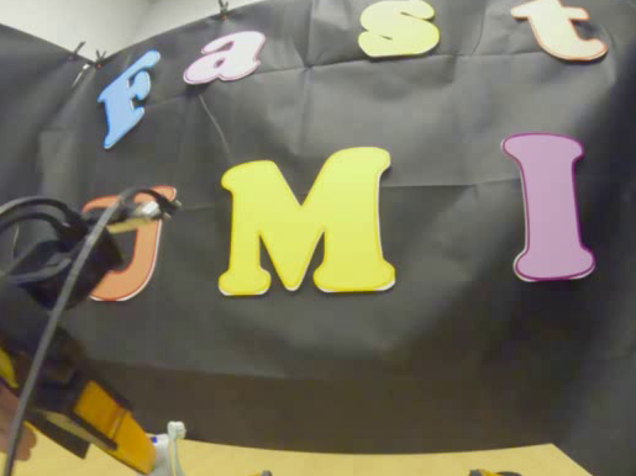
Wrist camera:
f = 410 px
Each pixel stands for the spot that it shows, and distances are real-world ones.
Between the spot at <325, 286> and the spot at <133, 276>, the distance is 0.481 m.
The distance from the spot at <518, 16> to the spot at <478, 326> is 0.864 m.
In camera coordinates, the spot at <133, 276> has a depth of 0.881 m.
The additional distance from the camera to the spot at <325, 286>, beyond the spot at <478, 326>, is 0.111 m.
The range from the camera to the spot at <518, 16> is 0.757 m.
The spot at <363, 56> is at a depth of 0.882 m.
